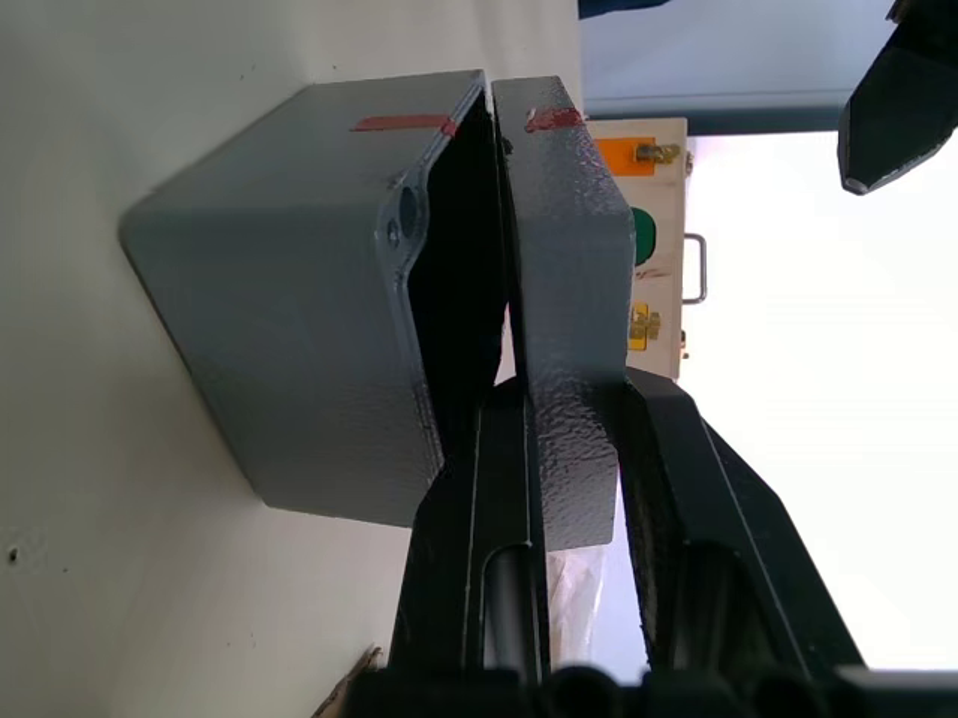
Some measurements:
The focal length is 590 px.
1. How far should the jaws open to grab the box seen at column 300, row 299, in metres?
0.071 m.
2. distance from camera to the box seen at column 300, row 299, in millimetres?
82 mm.
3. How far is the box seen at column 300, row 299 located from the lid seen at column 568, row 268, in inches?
1.5 in.
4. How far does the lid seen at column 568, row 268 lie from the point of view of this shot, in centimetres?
8.3 cm.
